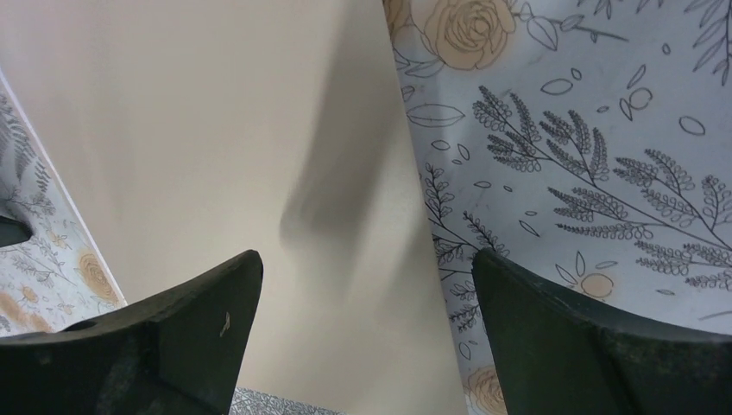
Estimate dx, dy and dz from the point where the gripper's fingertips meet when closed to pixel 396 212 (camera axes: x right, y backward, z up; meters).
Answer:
(0.012, -0.003, 0.018)

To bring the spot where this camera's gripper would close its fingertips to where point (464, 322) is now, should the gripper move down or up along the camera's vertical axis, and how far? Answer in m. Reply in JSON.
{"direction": "down", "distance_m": 0.031}

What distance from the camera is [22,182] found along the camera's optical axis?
255mm

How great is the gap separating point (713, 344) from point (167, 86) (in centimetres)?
19.9

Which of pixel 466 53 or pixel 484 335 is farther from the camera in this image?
pixel 484 335

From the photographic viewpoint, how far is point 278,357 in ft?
0.721

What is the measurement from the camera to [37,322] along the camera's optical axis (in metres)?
0.340

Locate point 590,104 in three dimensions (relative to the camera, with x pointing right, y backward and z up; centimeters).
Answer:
(6.9, -11.7, 3.4)

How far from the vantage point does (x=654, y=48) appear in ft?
0.346

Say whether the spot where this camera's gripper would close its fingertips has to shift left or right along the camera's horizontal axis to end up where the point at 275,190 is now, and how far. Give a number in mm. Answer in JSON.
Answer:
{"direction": "left", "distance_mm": 42}

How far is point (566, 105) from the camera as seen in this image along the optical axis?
0.119 meters

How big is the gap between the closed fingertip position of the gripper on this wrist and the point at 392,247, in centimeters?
1.5

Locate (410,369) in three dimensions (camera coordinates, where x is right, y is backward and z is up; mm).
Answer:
(20, -185, -78)

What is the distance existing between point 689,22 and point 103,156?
0.264 m

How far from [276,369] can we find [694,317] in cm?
20.5

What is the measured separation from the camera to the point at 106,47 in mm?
178

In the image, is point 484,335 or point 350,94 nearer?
point 350,94

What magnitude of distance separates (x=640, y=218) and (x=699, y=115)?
1.37 inches

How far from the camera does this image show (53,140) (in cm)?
22.2

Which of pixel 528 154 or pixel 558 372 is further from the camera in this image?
pixel 528 154

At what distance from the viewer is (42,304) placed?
32.1 centimetres

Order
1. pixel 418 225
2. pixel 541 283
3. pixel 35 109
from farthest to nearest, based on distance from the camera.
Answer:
pixel 35 109, pixel 418 225, pixel 541 283

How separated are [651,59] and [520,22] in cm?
3.8

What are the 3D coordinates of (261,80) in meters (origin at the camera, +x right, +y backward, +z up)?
(-0.044, -0.151, 0.053)

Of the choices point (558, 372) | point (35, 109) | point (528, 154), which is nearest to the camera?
point (558, 372)

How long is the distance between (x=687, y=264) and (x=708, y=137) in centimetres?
4.3

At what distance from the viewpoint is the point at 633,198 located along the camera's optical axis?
123 mm
